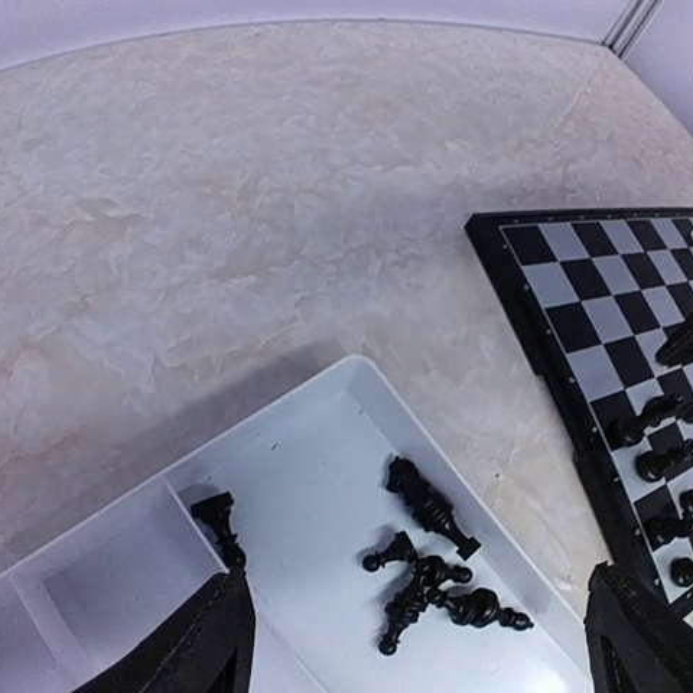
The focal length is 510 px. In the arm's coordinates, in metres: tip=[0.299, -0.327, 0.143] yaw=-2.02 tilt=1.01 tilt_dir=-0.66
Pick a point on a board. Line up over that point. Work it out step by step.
Board: pixel (594, 285)
Where the gripper would land: (324, 606)
Gap right in the picture ≈ 0.165 m
Gap up in the picture ≈ 0.194 m
Picture right, in the arm's axes = (cos(yaw), sin(yaw)) = (cos(-2.02), sin(-2.02)) = (-0.434, -0.901)
Picture up, in the arm's axes = (-sin(yaw), cos(yaw)) = (0.901, -0.434)
Move = gap right · picture right + gap up · picture up = 0.165 · (-0.434, -0.901) + 0.194 · (0.901, -0.434) = (0.103, -0.233) m
Target = tip + move = (0.299, -0.327) + (0.103, -0.233) = (0.402, -0.560) m
Length of the move = √(0.103² + (-0.233)²) = 0.255 m
Lined up before the move (within 0.02 m)? 0.255 ≥ 0.02, so no
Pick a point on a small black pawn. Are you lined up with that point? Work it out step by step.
Small black pawn: pixel (651, 465)
Where the gripper would land: (324, 606)
Gap right in the picture ≈ 0.174 m
Gap up in the picture ≈ 0.067 m
Picture right, in the arm's axes = (cos(yaw), sin(yaw)) = (cos(-2.02), sin(-2.02)) = (-0.434, -0.901)
Picture up, in the arm's axes = (-sin(yaw), cos(yaw)) = (0.901, -0.434)
Move = gap right · picture right + gap up · picture up = 0.174 · (-0.434, -0.901) + 0.067 · (0.901, -0.434) = (-0.015, -0.186) m
Target = tip + move = (0.299, -0.327) + (-0.015, -0.186) = (0.284, -0.513) m
Length of the move = √((-0.015)² + (-0.186)²) = 0.187 m
Lined up (within 0.02 m)? 0.187 ≥ 0.02, so no
